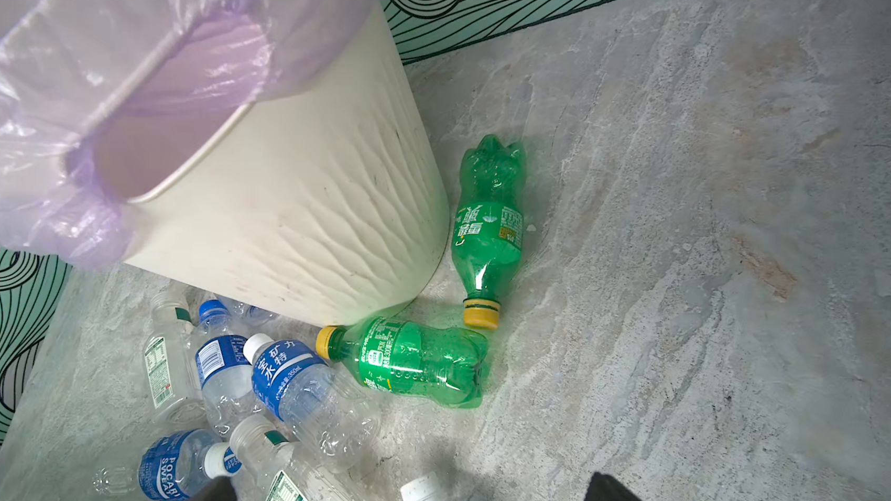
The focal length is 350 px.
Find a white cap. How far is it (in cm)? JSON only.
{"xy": [424, 493], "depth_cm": 26.1}
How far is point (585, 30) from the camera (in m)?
0.387
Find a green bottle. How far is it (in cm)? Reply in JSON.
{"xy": [491, 218], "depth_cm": 29.4}
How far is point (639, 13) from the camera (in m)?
0.369
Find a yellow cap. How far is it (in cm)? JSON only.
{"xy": [480, 310], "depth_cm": 29.2}
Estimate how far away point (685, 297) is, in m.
0.276
